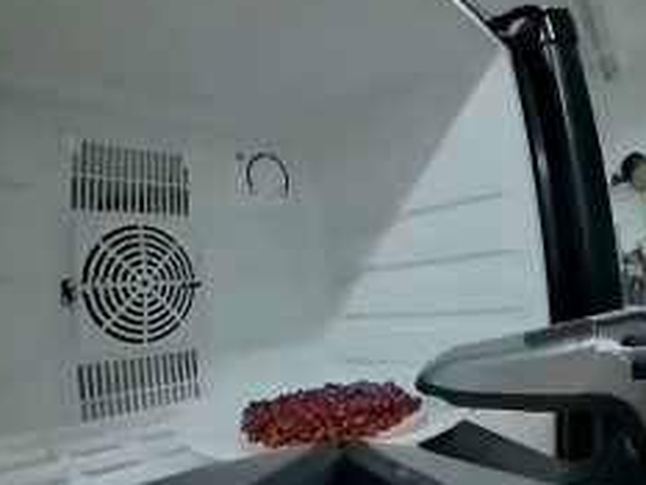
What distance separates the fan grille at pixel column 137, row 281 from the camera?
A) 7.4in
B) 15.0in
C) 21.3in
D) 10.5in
D) 10.5in

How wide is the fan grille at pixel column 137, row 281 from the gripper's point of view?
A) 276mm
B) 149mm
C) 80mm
C) 80mm

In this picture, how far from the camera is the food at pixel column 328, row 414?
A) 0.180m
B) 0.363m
A) 0.180m

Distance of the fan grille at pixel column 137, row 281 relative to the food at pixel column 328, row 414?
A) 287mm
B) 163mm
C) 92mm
B) 163mm

